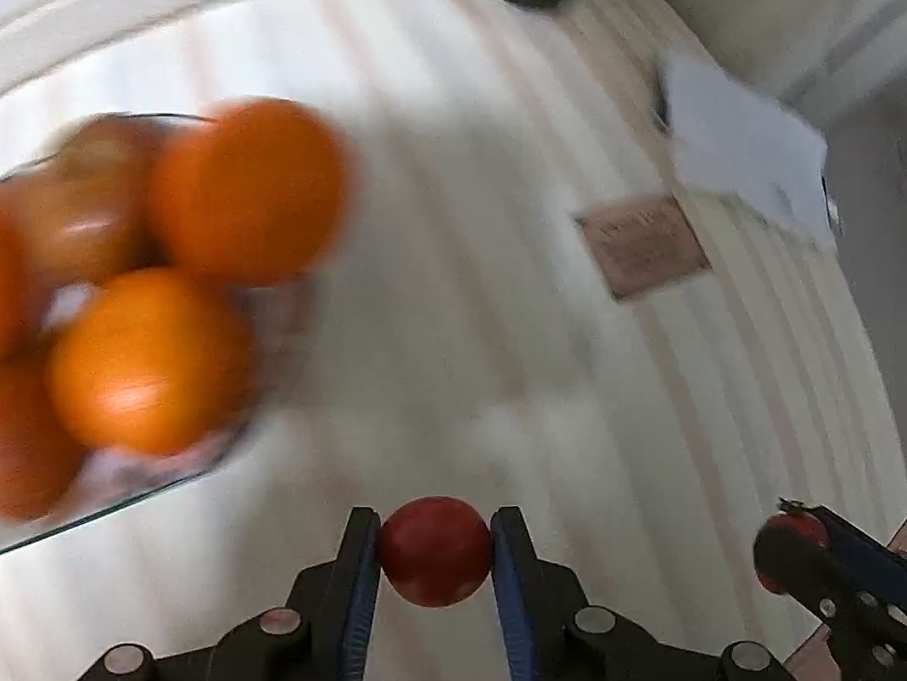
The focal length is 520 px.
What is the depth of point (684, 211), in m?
0.262
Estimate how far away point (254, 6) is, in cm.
23.5
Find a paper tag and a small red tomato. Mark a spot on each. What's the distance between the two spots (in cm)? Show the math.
Paper tag: pixel (641, 244), depth ≈ 25.2 cm
Small red tomato: pixel (434, 550), depth ≈ 10.8 cm
Offset across the image ≈ 15.6 cm
Depth offset = 25.2 − 10.8 = 14.4 cm
Straight-line distance = √(offset across the image² + depth offset²) = √(15.6² + 14.4²) = 21.2 cm
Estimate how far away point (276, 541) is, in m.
0.196
